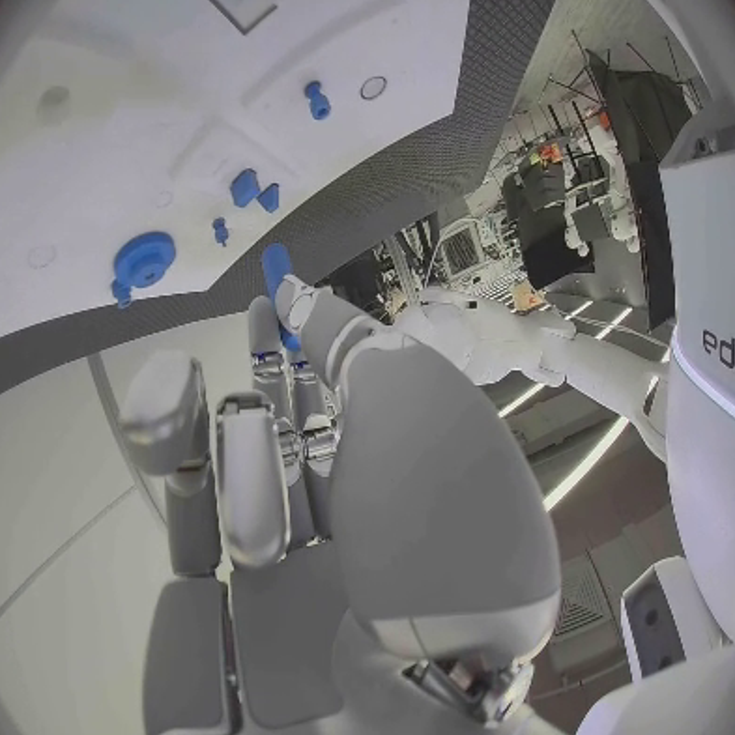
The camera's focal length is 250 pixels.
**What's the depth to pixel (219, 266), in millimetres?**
~314 millimetres

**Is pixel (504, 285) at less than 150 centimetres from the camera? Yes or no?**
no

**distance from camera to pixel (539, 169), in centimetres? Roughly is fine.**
~118 centimetres

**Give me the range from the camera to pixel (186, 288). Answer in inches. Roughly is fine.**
~12 inches

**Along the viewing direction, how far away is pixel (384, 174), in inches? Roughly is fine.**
~12 inches

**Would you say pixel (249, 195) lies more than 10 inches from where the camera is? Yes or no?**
no

